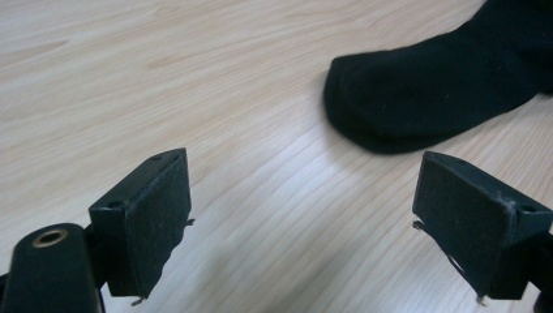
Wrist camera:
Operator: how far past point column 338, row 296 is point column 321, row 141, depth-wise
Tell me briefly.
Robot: Roughly 46 millimetres farther from the camera.
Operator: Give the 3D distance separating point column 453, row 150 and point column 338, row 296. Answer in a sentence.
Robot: I get 111 millimetres.
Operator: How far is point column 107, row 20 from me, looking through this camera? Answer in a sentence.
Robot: Point column 107, row 20 sits about 210 millimetres away.
